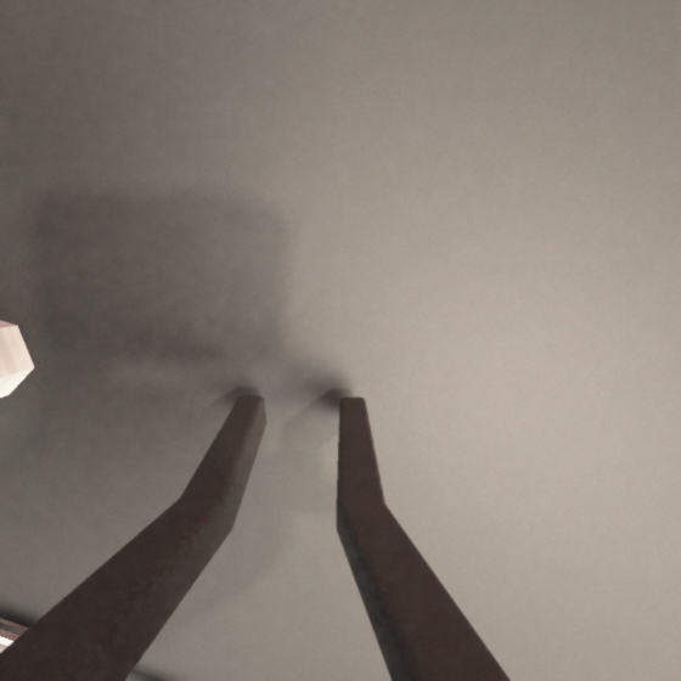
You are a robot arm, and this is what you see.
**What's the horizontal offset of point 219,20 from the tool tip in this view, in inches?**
Left: 0.7 in.

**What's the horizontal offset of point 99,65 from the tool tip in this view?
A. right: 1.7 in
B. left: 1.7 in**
B

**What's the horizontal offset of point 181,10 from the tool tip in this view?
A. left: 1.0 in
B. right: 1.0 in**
A

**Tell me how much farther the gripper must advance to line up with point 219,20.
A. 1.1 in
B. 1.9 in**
A

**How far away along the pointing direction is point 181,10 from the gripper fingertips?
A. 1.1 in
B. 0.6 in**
A

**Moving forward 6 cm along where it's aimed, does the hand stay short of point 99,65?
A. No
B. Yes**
A

